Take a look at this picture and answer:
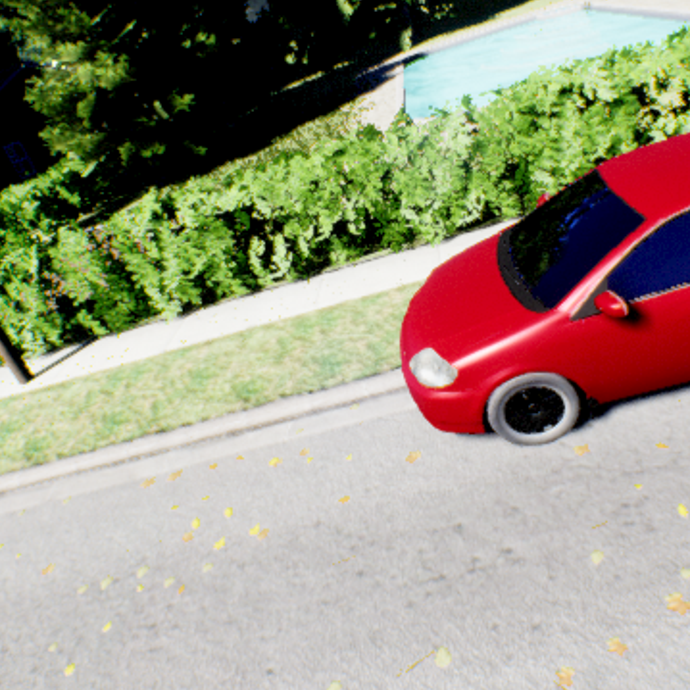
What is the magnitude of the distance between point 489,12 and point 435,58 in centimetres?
1337

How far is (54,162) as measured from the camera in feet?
99.4

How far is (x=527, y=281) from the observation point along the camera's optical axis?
16.0 ft

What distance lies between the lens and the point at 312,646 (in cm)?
433

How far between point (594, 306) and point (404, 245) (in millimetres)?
5071

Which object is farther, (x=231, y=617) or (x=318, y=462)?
(x=318, y=462)

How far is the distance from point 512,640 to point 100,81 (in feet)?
64.3

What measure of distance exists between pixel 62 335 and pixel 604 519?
27.7 feet

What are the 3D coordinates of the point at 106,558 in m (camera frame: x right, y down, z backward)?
(-2.01, 1.76, -5.85)

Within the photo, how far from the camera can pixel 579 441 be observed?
486 centimetres

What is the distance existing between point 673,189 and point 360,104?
20.6 m

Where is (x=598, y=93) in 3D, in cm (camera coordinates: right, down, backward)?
(337, -334, -748)

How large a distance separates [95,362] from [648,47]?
922 centimetres

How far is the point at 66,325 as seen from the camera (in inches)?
392

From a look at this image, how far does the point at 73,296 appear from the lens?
31.9ft

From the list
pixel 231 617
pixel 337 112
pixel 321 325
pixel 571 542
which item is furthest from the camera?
pixel 337 112

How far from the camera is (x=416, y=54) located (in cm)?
3212

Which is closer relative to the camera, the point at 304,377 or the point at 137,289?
the point at 304,377

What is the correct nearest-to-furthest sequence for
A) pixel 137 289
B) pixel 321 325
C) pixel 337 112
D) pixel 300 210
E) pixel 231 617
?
pixel 231 617 → pixel 321 325 → pixel 300 210 → pixel 137 289 → pixel 337 112

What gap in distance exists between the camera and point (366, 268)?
893 cm

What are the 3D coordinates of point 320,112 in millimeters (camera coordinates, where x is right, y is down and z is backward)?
(-1014, -9774, -24644)

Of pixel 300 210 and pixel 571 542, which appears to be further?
pixel 300 210

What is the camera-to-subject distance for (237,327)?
8732 millimetres
